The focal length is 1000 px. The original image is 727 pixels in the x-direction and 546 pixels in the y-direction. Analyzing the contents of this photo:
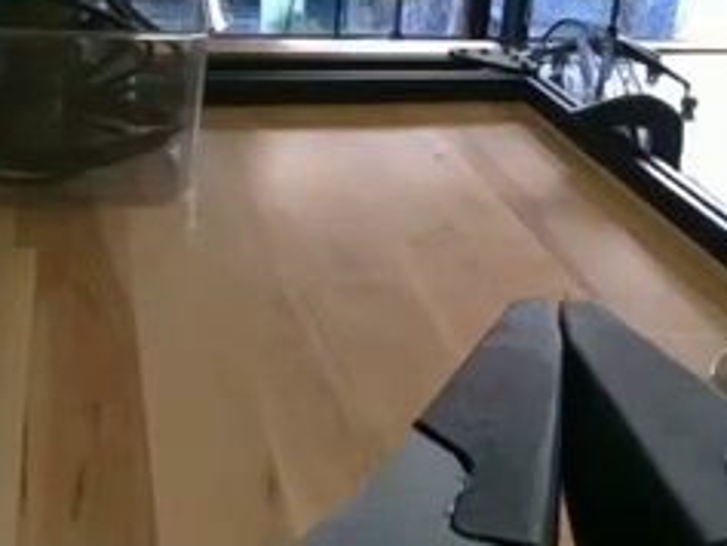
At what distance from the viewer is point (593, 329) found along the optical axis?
0.095 m

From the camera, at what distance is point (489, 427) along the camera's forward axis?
75 mm

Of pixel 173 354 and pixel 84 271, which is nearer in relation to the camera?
pixel 173 354

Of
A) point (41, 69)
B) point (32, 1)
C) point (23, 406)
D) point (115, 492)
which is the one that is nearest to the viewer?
point (115, 492)

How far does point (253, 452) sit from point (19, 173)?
261mm

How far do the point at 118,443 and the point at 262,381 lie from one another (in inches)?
2.56

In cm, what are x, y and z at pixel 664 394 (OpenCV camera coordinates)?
(2.4, 1.0, 8.0)

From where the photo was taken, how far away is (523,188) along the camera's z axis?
635mm

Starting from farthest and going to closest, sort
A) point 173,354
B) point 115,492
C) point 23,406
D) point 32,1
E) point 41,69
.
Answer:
point 32,1 > point 41,69 > point 173,354 > point 23,406 > point 115,492

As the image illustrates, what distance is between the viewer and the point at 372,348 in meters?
0.459

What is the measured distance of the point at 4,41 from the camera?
0.525 metres

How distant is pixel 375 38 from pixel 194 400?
21.79 inches

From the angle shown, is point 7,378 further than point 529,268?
No

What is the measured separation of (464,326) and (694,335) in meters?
0.114

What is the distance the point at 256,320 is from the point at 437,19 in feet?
9.385

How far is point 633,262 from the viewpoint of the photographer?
54.9 cm

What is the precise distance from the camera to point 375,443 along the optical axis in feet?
1.308

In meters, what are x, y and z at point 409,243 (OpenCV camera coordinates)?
(0.027, -0.017, 0.553)

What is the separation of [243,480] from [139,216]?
230mm

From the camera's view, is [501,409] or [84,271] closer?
[501,409]

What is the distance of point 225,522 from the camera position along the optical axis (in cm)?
35.7

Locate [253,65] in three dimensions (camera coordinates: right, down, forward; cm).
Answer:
(-8.6, -16.5, 79.0)

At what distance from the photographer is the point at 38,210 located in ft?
1.851
